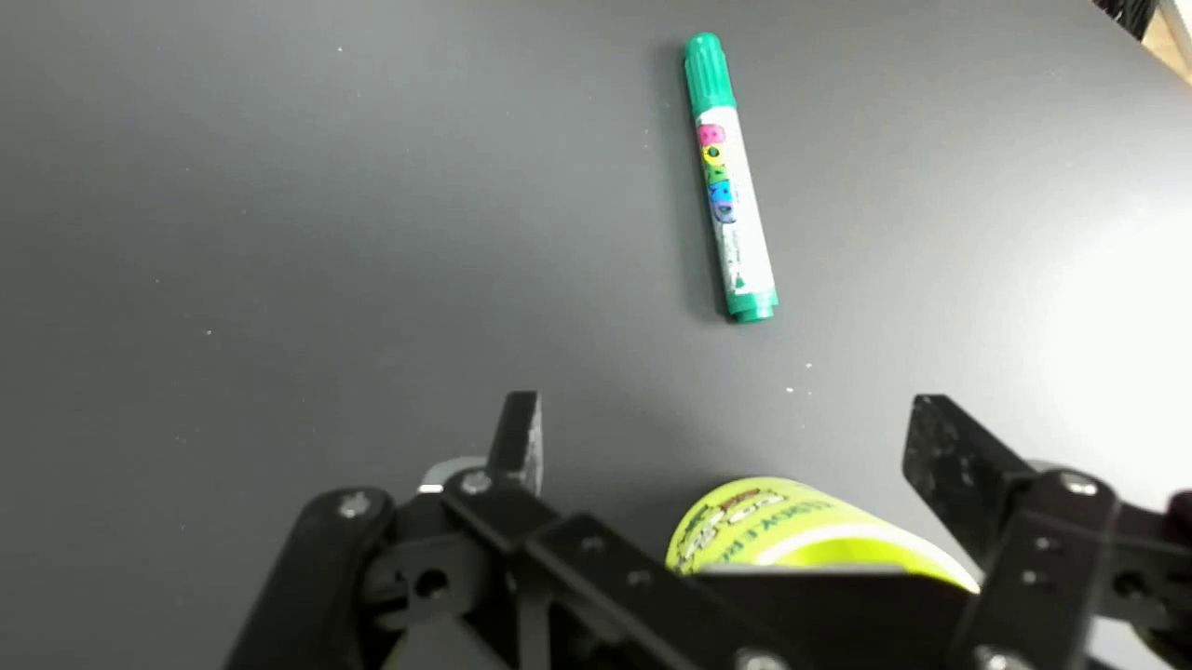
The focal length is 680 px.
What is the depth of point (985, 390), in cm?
28.7
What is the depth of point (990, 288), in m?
0.29
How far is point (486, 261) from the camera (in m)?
0.29
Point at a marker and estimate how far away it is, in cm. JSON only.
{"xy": [731, 205], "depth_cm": 27.8}
